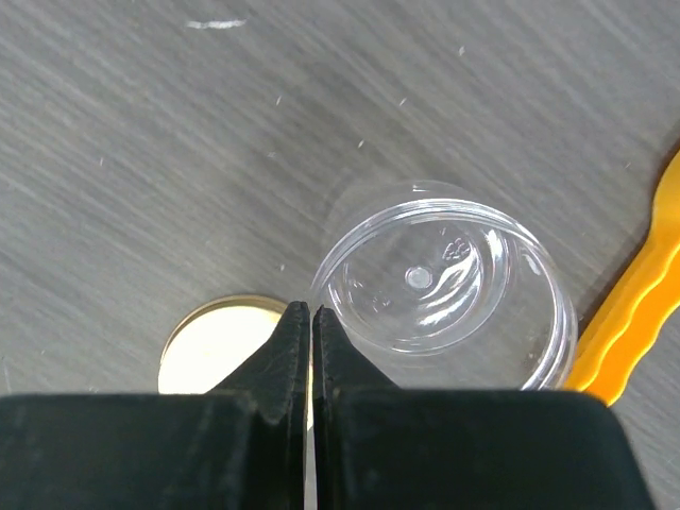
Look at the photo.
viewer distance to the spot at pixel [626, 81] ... 23cm
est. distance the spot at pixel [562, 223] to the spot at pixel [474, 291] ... 8cm
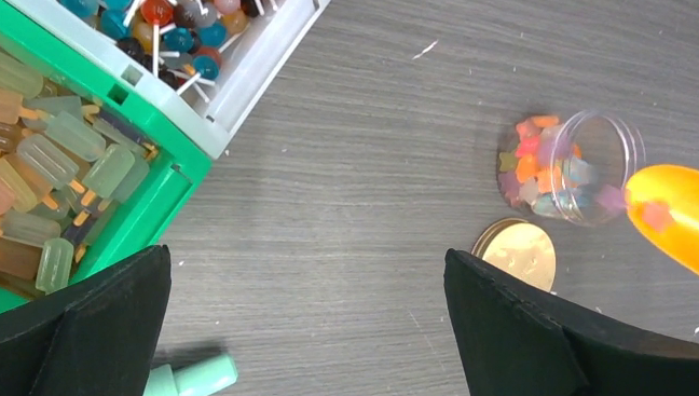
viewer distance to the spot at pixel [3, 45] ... 19cm
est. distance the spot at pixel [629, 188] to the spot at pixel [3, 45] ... 40cm
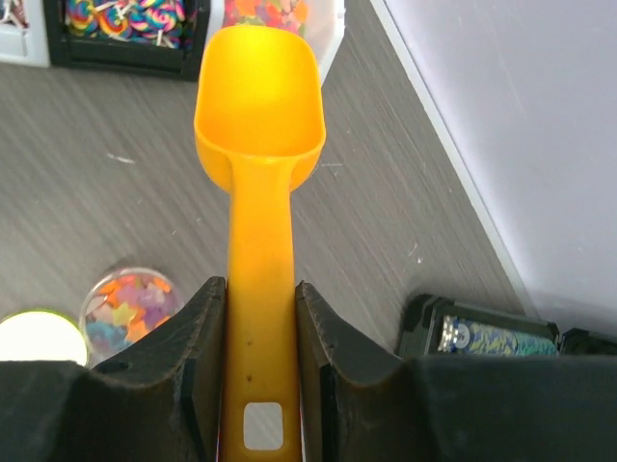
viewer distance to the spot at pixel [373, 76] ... 48cm
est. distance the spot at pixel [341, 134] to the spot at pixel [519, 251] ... 30cm
